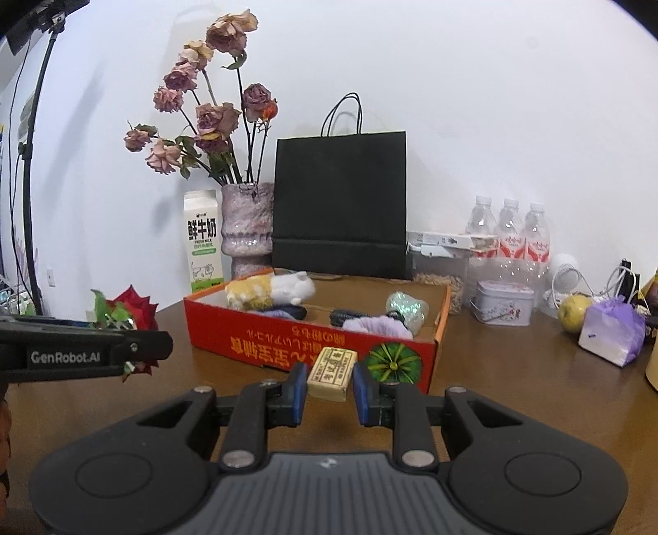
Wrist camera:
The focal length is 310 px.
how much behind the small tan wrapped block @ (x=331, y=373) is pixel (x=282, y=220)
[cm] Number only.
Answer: 42.6
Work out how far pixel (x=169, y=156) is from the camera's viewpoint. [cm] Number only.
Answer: 48.1
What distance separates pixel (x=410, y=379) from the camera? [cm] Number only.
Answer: 27.9
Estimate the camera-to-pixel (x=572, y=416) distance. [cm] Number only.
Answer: 22.8
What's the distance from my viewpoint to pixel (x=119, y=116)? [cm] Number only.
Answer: 72.9
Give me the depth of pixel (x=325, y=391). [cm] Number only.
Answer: 13.9
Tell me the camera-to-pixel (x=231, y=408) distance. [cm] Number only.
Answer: 8.8
